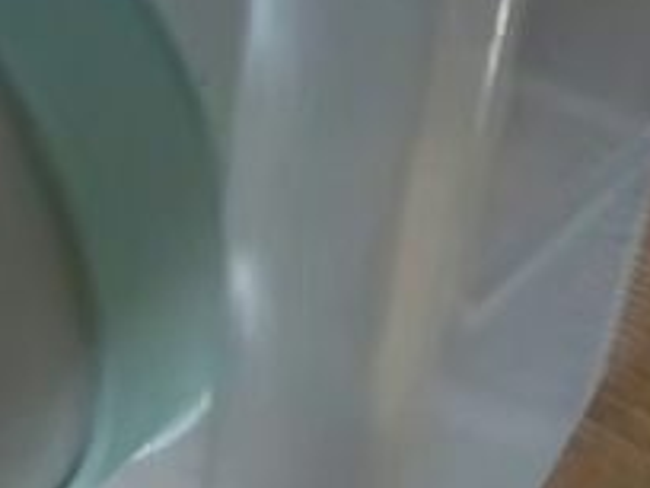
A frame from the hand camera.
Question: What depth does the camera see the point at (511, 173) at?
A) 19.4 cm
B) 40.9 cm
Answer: A)

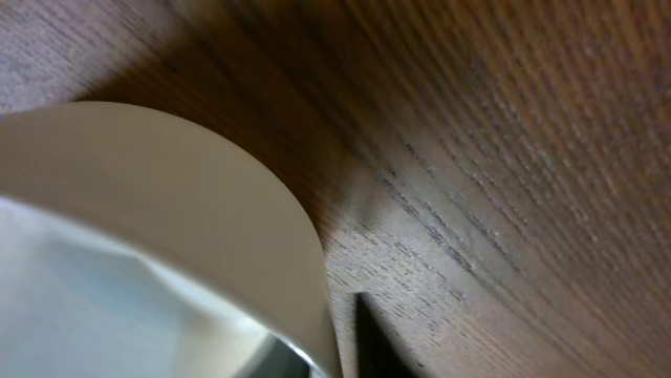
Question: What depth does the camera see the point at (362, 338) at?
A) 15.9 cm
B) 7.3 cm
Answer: B)

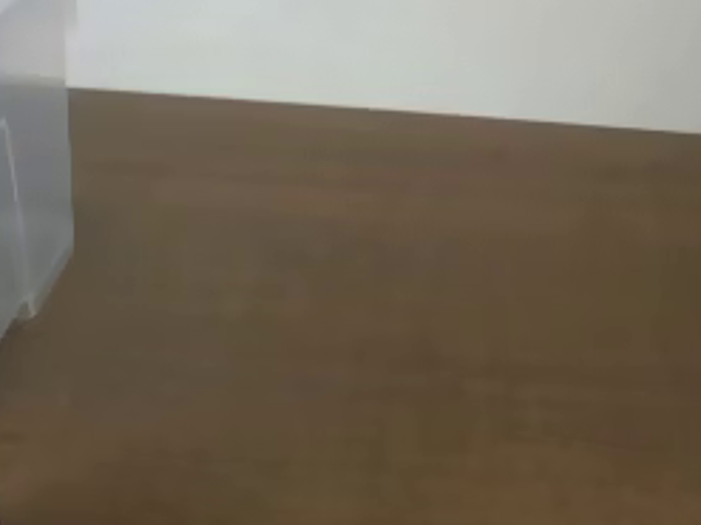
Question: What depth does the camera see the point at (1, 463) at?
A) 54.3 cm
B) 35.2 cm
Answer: B)

